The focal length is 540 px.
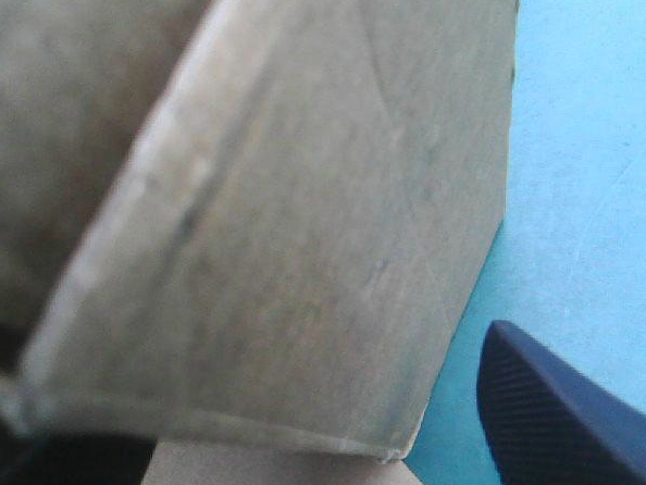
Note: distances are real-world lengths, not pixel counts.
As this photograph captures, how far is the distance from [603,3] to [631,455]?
246mm

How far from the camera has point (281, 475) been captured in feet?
0.652

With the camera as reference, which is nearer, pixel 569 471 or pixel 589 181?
pixel 569 471

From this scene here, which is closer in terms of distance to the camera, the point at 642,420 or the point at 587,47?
the point at 642,420

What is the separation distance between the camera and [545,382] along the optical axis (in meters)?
0.093

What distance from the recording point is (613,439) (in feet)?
0.251

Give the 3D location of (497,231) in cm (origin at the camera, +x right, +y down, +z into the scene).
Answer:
(6.9, -0.5, 21.5)

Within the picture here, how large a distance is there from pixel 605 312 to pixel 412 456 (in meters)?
0.085

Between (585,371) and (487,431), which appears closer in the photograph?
(487,431)

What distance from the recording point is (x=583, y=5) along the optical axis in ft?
0.832

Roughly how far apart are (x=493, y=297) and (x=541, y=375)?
11.6 cm

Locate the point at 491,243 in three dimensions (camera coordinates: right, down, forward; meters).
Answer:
(0.065, 0.000, 0.210)

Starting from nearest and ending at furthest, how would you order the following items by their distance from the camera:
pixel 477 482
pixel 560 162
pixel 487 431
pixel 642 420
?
pixel 642 420 → pixel 487 431 → pixel 477 482 → pixel 560 162

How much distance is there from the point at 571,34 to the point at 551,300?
0.131m

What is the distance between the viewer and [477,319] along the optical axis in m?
0.206

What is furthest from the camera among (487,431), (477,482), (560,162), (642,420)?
(560,162)

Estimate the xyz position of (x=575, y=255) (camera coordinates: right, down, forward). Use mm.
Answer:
(96, 5, 207)

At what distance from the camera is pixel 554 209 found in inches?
8.52

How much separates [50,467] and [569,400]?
0.250 ft

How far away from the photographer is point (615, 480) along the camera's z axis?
7.2cm

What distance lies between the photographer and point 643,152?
217mm

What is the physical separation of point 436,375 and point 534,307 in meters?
0.045

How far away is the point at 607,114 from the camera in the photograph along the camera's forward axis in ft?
0.746
